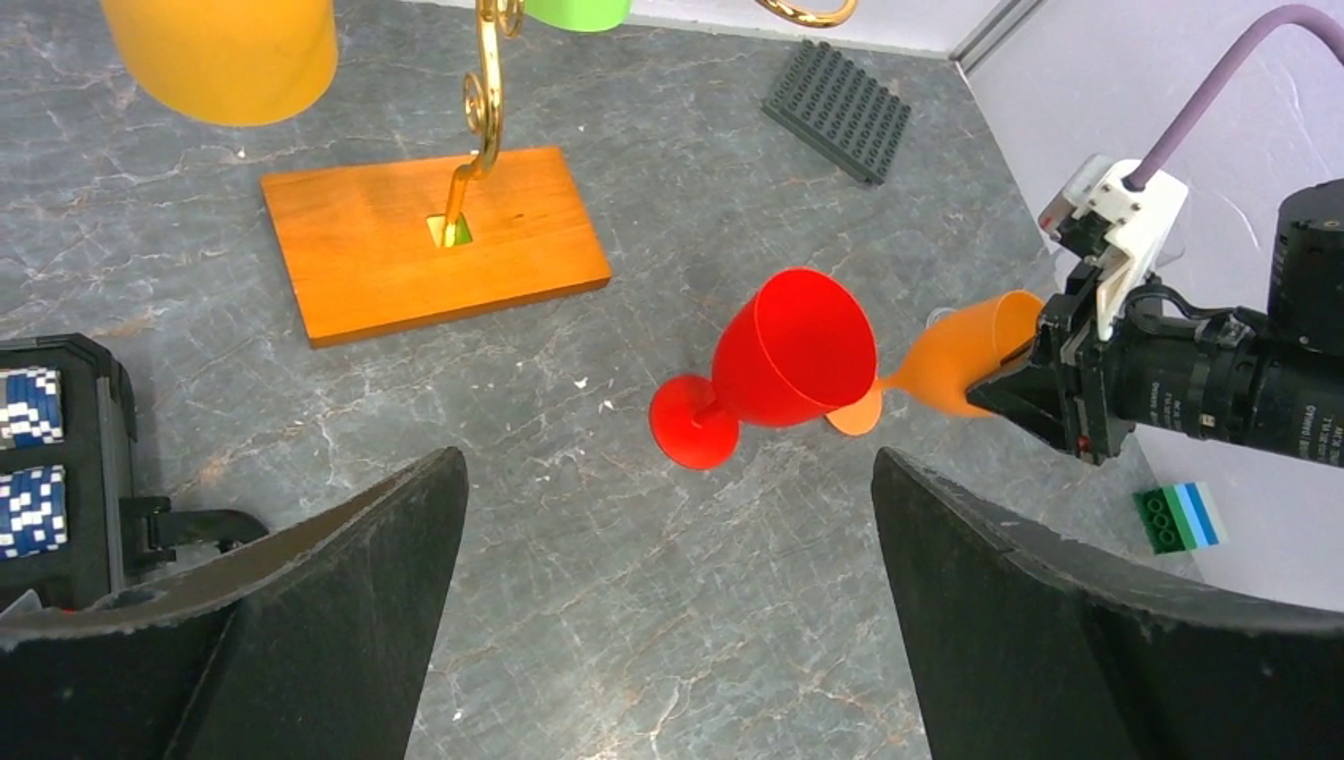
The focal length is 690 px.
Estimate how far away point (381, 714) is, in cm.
10.4
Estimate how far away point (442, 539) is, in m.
0.133
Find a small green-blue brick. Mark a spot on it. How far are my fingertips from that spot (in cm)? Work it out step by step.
Where the fingertips would meet: at (673, 467), depth: about 14.9 cm
Small green-blue brick: at (1178, 515), depth: about 67.4 cm
Ahead = object depth - fingertip depth = 67.4 - 14.9 = 52.5 cm
Right of the fingertips: about 49.5 cm
Down from the fingertips: about 11.4 cm
Total distance = sqrt(ahead^2 + right^2 + down^2) = sqrt(52.5^2 + 49.5^2 + 11.4^2) = 73.1 cm
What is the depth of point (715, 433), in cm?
52.6
